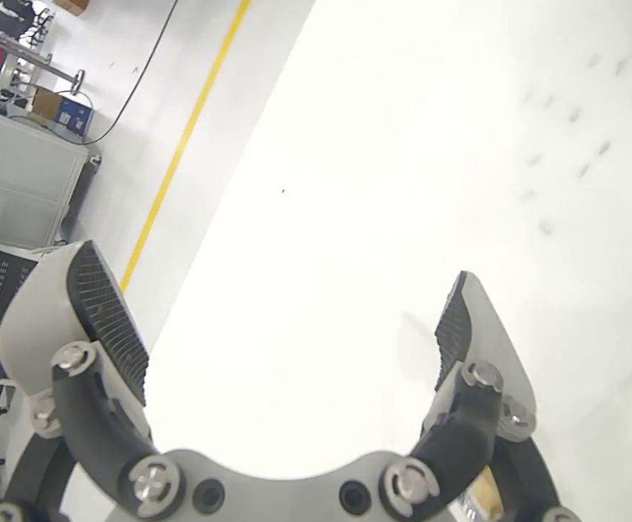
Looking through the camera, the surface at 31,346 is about 7.7 cm away.
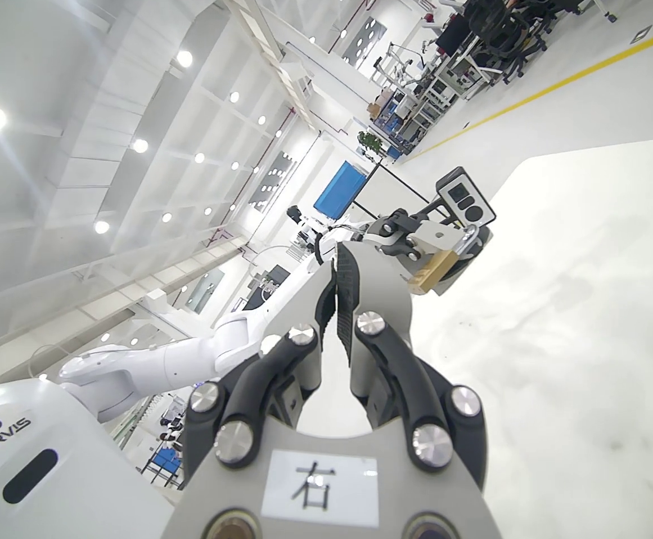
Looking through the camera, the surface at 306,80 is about 525.0 cm away.
